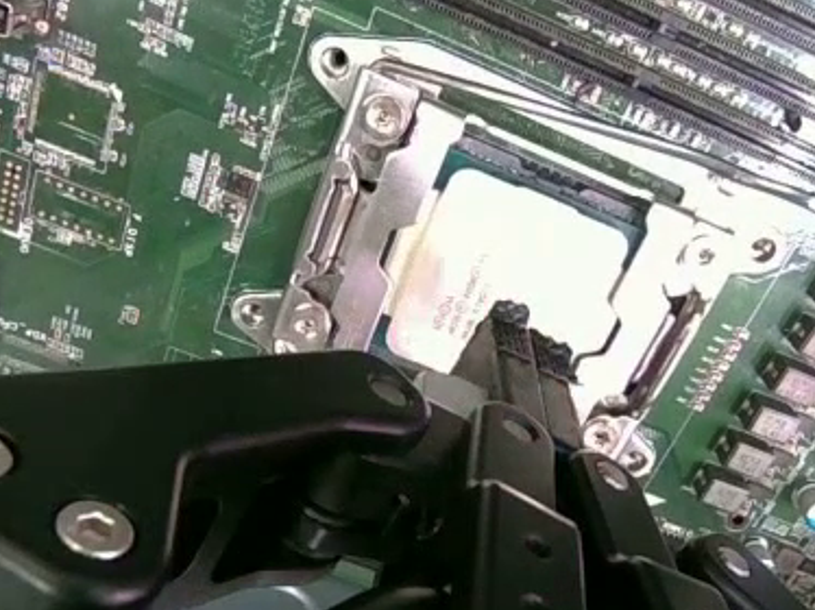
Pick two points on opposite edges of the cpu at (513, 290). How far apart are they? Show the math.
Real size ≈ 4.5 cm
Edge pixels: (409, 252), (614, 327)
Size in the image = sqrt((614 - 409)^2 + (327 - 252)^2) = 218 px
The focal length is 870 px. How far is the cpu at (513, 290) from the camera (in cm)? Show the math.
Depth = focal length * real size / size in the image = 870 * 4.5 / 218 = 18.0 cm
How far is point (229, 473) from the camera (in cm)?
9.2
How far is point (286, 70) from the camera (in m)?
0.165
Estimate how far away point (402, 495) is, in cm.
11.0
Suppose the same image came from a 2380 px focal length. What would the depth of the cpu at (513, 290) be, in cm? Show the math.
Depth = focal length * real size / size in the image = 2380 * 4.5 / 218 = 49.1 cm
